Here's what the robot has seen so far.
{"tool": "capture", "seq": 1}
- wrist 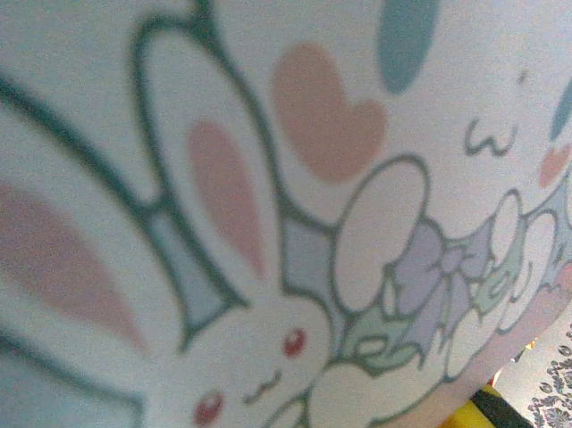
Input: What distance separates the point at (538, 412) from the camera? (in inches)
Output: 19.4
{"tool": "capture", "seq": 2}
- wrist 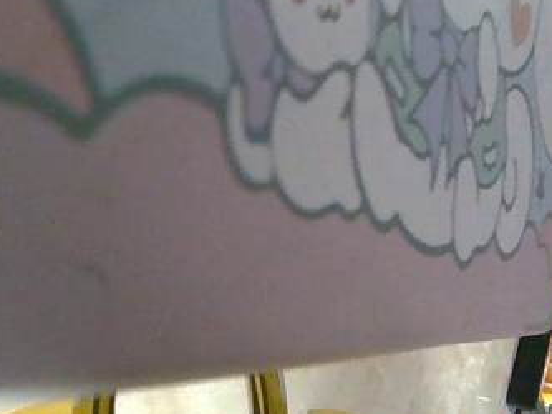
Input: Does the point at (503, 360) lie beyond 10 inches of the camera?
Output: Yep
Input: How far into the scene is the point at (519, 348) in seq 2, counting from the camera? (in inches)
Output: 18.8
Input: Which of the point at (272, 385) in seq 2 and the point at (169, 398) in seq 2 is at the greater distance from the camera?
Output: point at (169, 398) in seq 2
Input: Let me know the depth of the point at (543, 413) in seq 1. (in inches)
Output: 19.3
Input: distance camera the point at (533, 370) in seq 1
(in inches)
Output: 20.0
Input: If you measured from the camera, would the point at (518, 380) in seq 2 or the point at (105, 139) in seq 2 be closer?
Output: point at (105, 139) in seq 2
